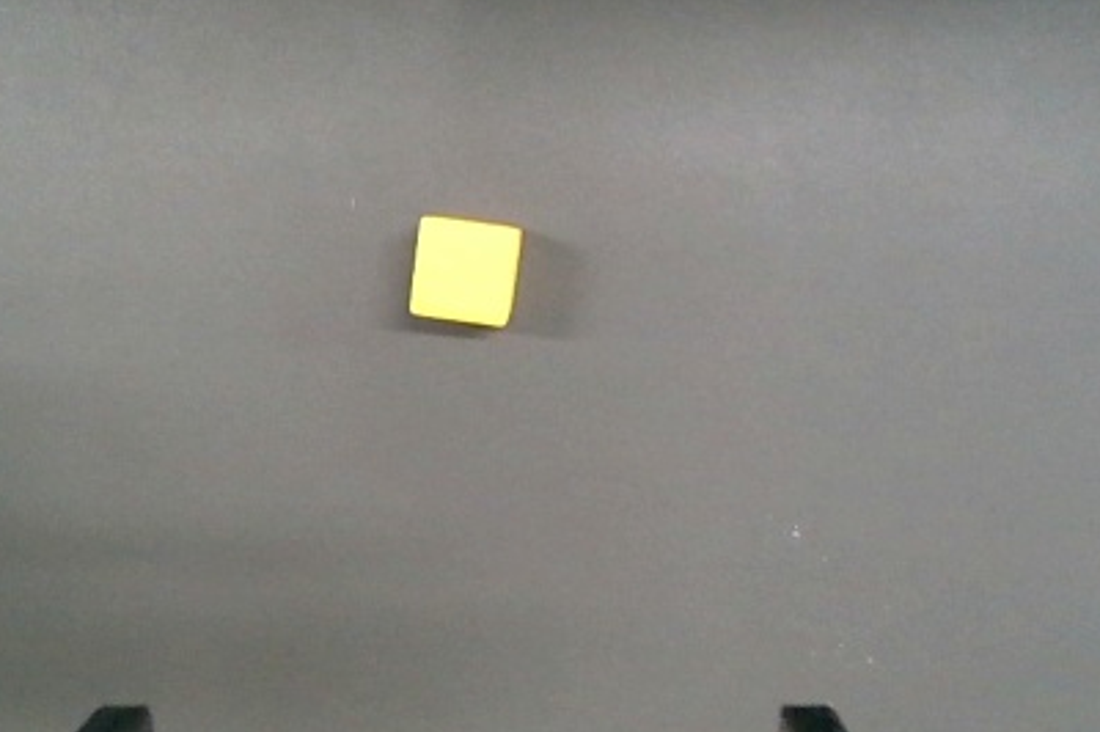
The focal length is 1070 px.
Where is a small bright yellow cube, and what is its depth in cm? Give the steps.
Pixel: (468, 260)
Edges: (416, 264), (514, 278)
Span in pixels = sqrt((514 - 416)**2 + (278 - 264)**2) = 99 px
Actual span ~ 5.0 cm
Distance from the camera = focal length * actual span / span in pixels = 1070 * 5.0 / 99 = 54.0 cm
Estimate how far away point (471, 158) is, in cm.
57.9
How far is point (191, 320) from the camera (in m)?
0.595
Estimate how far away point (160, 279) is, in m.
0.593
